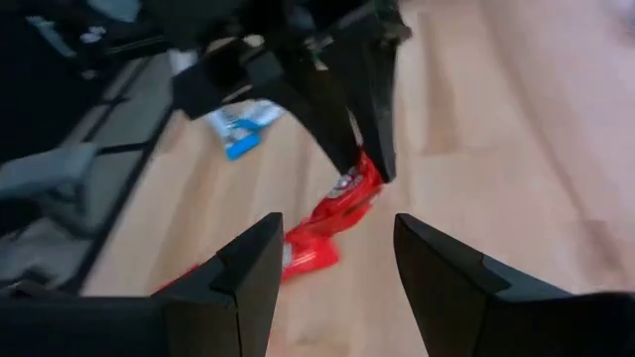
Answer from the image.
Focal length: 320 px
Kindly provide the distance between the point at (71,164) and the point at (365,138). I need it in centimeters. Round it. Tell me briefly. Just about 73 cm.
I'm trying to figure out if the point at (108,139) or the point at (471,131) is closer to the camera. Which? Tell me briefly. Looks like the point at (471,131).
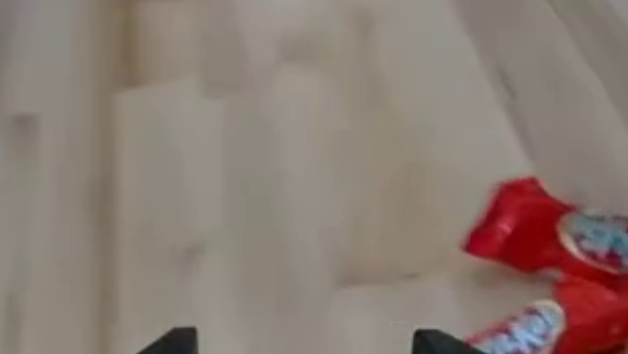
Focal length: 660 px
Kindly provide the distance between the point at (506,127) and the point at (125,52). I need it in centimeters. Round it. Tell me briefly. Just about 20 cm.
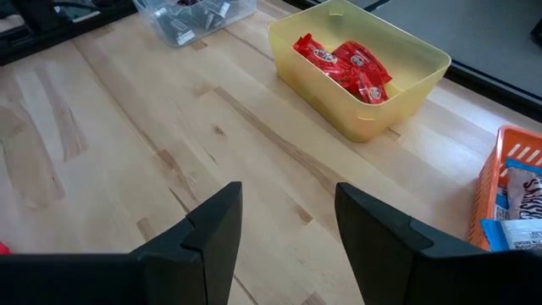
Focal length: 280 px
Kindly provide the distance between the point at (533,93) and the point at (505,126). I need it in centimeters. Round it. Tell me briefly. Just about 13 cm.
